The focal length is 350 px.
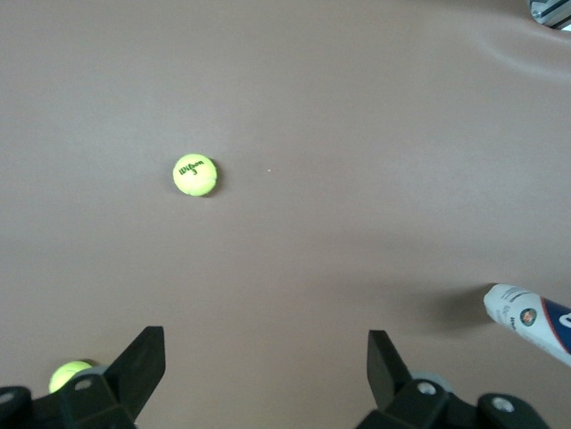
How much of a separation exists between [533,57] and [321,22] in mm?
381

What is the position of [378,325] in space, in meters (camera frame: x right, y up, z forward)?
(0.168, -0.199, 0.639)

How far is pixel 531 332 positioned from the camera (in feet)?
1.667

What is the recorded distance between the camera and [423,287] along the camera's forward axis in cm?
63.6

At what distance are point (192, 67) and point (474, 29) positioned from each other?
49.5 cm

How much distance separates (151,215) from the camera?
60.8cm

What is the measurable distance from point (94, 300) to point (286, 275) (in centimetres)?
35.0

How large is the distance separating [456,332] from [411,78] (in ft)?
1.552

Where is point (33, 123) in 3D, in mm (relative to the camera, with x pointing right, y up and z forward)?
(-437, 162, 588)

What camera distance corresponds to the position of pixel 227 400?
64.2cm

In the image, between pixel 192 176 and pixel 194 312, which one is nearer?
pixel 192 176

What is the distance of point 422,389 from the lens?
0.105m

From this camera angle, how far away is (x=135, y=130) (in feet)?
1.952

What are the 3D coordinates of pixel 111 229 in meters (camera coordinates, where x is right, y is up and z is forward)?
(-0.312, -0.019, 0.608)

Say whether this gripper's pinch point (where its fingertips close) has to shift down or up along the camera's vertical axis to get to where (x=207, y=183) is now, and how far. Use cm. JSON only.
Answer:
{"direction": "up", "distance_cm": 11.8}

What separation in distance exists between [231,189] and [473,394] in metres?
0.600

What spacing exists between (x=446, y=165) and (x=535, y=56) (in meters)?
0.245

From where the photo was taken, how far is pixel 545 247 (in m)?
0.638

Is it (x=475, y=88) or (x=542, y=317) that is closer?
(x=542, y=317)

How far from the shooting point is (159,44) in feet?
1.916

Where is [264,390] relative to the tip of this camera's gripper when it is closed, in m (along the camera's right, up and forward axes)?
(-0.034, -0.258, 0.478)

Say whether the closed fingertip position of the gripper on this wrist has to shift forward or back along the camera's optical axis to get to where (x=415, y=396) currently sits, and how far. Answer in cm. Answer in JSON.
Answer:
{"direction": "back", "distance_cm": 6.2}

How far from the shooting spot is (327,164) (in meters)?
0.611

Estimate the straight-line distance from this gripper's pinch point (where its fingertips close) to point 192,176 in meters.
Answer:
0.427

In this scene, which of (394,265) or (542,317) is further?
(394,265)
